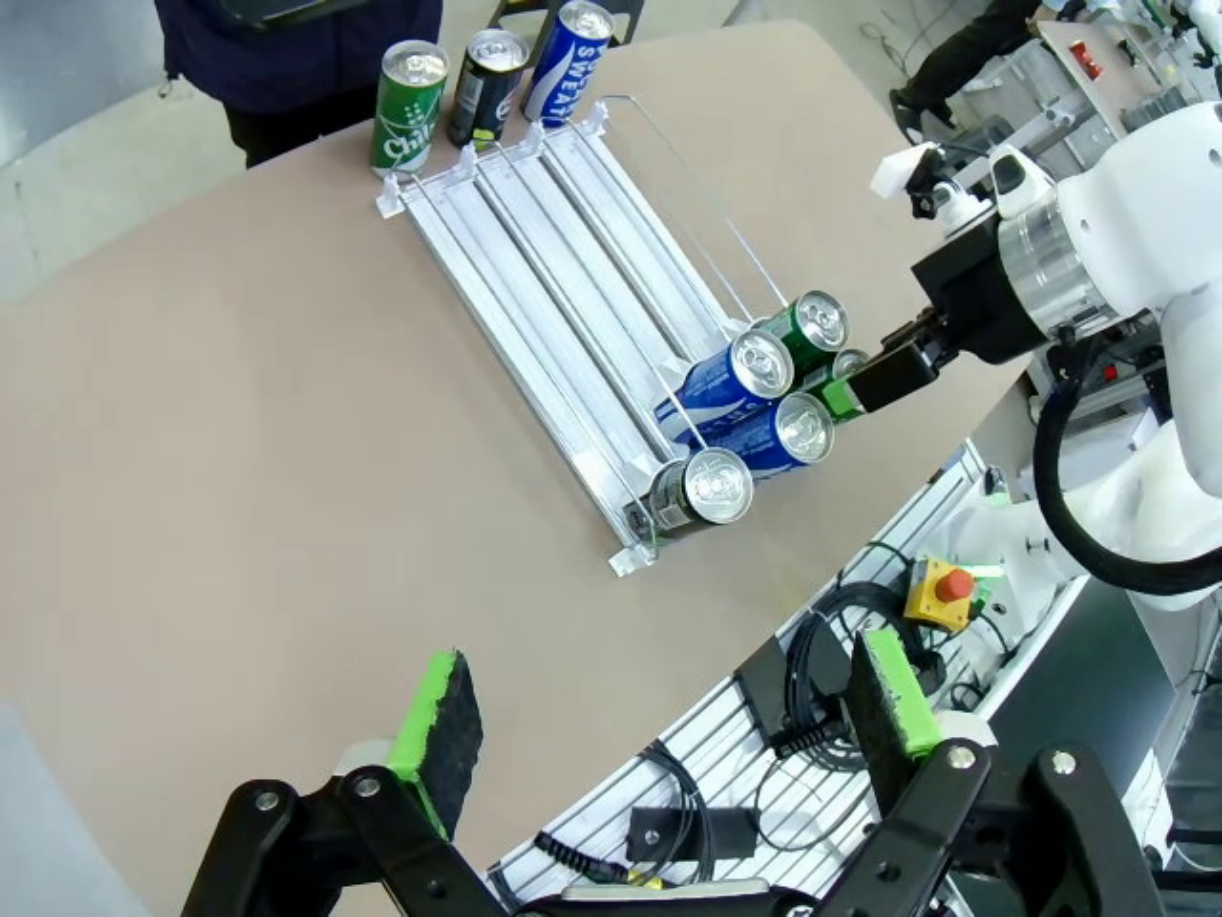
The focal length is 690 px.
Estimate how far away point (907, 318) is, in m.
0.750
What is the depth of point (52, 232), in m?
1.175
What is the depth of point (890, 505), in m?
0.677
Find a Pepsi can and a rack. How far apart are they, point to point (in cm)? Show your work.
Pepsi can: pixel (728, 386), depth ≈ 48.3 cm
Rack: pixel (592, 304), depth ≈ 59.5 cm
Gap across the image ≈ 13.0 cm
Depth gap = 59.5 - 48.3 = 11.2 cm
Straight-line distance = sqrt(gap across the image^2 + depth gap^2) = sqrt(13.0^2 + 11.2^2) = 17.2 cm
